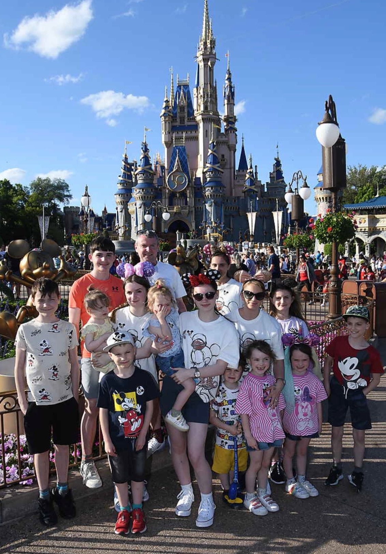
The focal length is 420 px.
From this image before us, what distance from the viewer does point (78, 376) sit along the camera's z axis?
3.49m

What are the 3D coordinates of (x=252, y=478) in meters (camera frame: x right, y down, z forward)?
(0.49, 1.65, 3.47)

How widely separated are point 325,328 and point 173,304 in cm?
377

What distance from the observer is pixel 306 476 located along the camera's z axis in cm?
388

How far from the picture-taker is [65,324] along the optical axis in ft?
11.2

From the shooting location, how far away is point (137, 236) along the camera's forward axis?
4508mm

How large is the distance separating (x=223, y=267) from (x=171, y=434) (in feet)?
5.78

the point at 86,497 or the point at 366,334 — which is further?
the point at 366,334

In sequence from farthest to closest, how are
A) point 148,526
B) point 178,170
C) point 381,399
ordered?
point 178,170 > point 381,399 > point 148,526

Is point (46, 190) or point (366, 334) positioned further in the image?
point (46, 190)

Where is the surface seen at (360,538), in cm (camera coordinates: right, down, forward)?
(120, 188, 305)

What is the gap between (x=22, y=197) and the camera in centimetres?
5319

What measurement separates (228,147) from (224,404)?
242 feet

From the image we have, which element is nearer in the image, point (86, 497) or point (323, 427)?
point (86, 497)

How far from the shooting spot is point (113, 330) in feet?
11.7

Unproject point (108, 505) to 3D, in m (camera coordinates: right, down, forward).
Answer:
(-0.70, 1.91, 3.54)

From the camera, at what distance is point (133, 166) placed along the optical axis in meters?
79.4

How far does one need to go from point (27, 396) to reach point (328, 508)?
2.65m

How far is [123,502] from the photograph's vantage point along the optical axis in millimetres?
3232

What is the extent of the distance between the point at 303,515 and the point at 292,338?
142 centimetres

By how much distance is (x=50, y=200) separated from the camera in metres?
62.8

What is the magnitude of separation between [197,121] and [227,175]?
10.3 meters

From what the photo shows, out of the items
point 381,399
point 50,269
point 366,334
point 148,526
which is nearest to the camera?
point 148,526
